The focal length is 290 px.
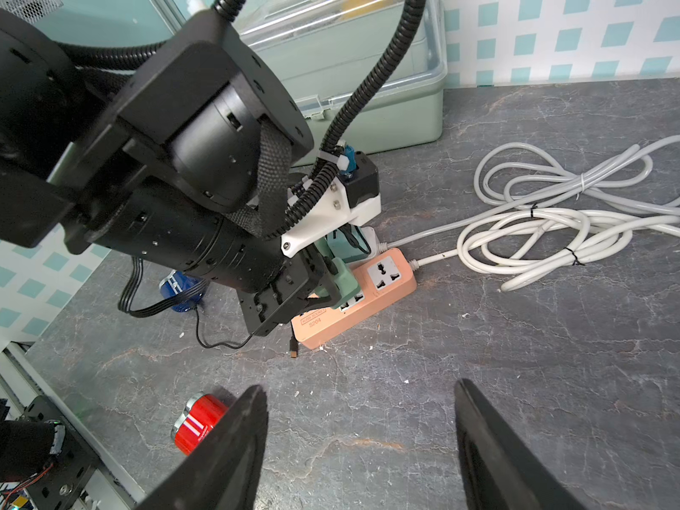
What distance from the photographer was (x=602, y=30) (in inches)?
15.97

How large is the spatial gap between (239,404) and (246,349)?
1.111 ft

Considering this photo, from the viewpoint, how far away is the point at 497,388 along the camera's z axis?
0.276 meters

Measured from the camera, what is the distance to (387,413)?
0.300 meters

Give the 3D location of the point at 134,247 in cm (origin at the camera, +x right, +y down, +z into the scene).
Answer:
(-10.9, -0.4, 15.9)

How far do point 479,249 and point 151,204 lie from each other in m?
0.337

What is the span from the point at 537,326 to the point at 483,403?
0.268 m

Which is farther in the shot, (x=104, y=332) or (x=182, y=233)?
(x=104, y=332)

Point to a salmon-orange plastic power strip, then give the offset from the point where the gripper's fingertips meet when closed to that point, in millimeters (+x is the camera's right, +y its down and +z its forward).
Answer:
(354,315), offset (12, 20, 247)

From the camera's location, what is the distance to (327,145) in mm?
196

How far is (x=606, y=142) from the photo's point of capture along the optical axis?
0.360 meters

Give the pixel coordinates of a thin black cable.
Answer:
(220, 347)

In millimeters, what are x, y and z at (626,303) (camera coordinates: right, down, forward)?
(287, 45, 269)

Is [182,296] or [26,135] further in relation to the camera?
[182,296]

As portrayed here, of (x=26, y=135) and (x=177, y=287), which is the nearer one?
(x=26, y=135)

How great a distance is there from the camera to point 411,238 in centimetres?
39.0

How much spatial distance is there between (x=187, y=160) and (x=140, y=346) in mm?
449

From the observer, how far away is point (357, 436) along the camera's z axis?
301mm

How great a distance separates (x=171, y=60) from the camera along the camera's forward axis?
0.387 feet
